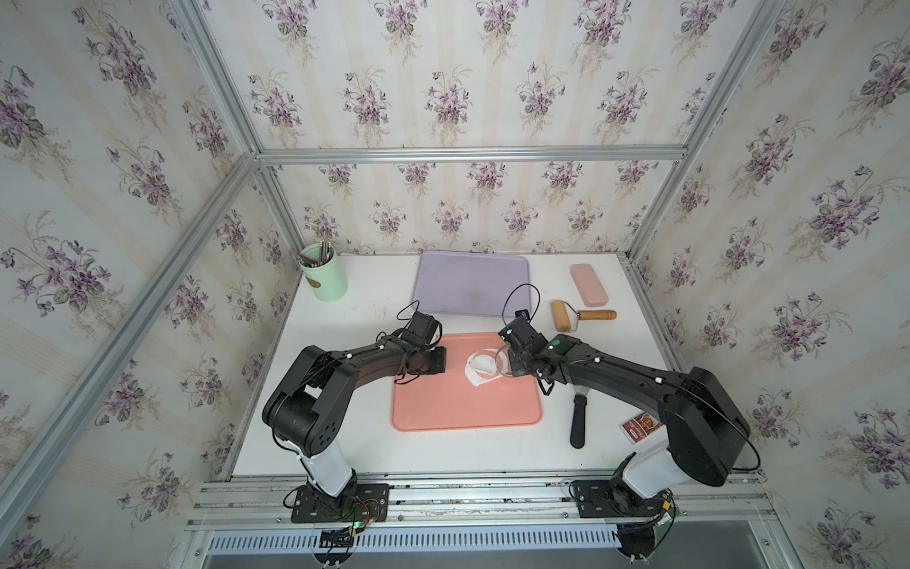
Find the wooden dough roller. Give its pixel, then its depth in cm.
(583, 314), 104.2 cm
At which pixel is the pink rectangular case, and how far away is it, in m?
(592, 290), 1.110 m
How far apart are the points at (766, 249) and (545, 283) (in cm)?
55.2
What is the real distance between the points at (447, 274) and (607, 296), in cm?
51.9
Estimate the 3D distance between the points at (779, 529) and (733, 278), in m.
0.55
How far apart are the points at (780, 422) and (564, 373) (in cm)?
53.4
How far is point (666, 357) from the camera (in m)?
1.00
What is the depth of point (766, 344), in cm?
77.2
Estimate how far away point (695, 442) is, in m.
0.43
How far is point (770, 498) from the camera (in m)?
0.75
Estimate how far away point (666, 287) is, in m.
1.10
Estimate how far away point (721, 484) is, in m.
0.44
